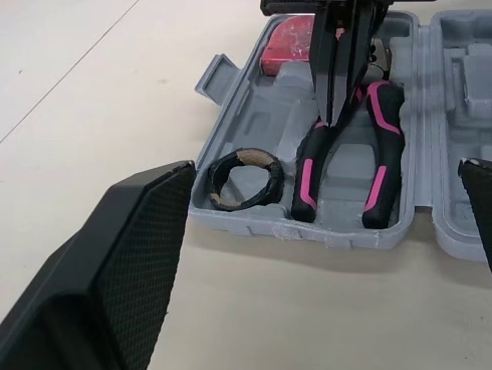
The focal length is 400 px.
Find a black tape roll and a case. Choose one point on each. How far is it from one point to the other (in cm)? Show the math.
Black tape roll: at (244, 157), depth ≈ 22.4 cm
Case: at (465, 68), depth ≈ 24.3 cm
Difference in the image plane ≈ 14.5 cm
Depth difference = 24.3 - 22.4 = 1.9 cm
Straight-line distance = sqrt(difference in the image plane^2 + depth difference^2) = sqrt(14.5^2 + 1.9^2) = 14.6 cm
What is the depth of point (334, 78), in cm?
22.1
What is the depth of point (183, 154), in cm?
26.7
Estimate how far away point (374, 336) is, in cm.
16.4
